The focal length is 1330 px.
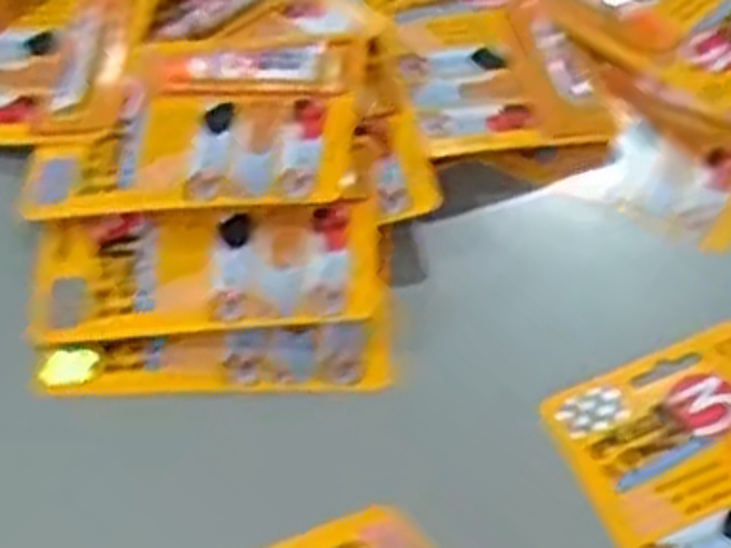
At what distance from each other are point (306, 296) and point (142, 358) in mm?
83

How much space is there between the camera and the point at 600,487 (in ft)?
1.94

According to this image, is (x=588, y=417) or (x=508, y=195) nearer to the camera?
(x=588, y=417)

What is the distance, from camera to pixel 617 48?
2.369 feet

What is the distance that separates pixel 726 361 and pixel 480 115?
18.1 centimetres

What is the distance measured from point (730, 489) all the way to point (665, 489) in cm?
3.0

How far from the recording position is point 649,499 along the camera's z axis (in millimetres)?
585

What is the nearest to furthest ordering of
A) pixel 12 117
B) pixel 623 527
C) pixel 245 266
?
pixel 623 527
pixel 245 266
pixel 12 117

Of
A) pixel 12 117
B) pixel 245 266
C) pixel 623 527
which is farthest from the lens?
pixel 12 117

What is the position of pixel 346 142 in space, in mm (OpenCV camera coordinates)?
(-9, -64, 658)

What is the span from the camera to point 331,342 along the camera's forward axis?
640 millimetres

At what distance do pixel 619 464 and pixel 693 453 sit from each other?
3.4 centimetres

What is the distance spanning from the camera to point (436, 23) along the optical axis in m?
0.73

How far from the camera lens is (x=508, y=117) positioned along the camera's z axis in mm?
687

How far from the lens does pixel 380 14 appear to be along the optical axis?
72.6cm

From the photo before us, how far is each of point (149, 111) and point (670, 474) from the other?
317 millimetres

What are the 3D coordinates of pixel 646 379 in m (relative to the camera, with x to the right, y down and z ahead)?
(0.134, 0.050, 0.626)

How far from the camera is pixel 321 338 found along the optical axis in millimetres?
640

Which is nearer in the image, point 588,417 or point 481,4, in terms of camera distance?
point 588,417

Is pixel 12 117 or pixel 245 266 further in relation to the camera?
pixel 12 117

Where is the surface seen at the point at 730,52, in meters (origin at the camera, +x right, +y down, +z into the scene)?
(0.199, -0.121, 0.718)

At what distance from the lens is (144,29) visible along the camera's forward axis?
29.60 inches

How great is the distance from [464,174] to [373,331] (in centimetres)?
10.1
